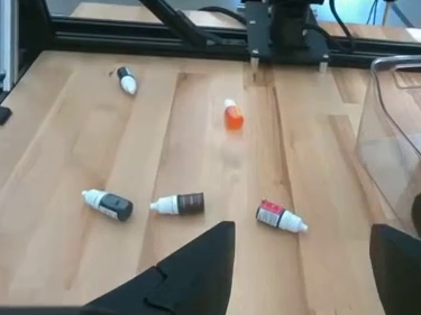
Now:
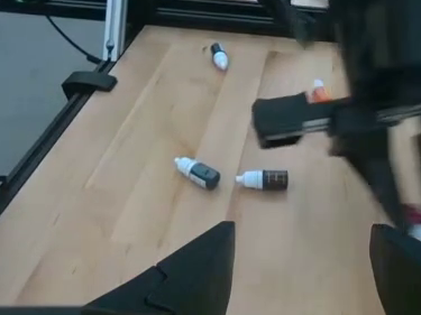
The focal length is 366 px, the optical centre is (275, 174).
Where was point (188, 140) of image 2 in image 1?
[97, 170]
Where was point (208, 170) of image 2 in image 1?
[119, 201]
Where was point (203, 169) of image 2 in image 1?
[114, 200]
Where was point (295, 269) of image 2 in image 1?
hidden
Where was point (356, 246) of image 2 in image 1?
[276, 260]
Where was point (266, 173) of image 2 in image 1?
[181, 197]
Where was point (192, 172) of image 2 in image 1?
[102, 204]
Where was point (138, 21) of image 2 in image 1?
[34, 47]
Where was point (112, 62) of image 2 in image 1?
[5, 92]
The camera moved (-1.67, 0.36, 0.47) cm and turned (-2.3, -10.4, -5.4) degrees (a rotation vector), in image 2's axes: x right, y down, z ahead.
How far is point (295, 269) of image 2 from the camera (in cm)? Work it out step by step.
Match in image 1: hidden, so can't triangulate
Estimated depth ~ 29.4 cm
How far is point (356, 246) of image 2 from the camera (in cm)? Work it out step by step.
Match in image 1: (276, 260)
Lens distortion: small
Without the rotation = (276, 260) rotated by (2.3, 10.4, 5.4) degrees = (335, 249)
Disparity in x = 335 - 356 = -21 px
Pixels from centre = 335 - 275 = 60 px
Depth = (focal length * move right - pixels from centre * move ahead) / disparity = (366 * (-1.67) - 60 * 0.47) / (-21) = (-611.22 - 28.2) / (-21) = -639.42 / (-21) = 30.4 cm
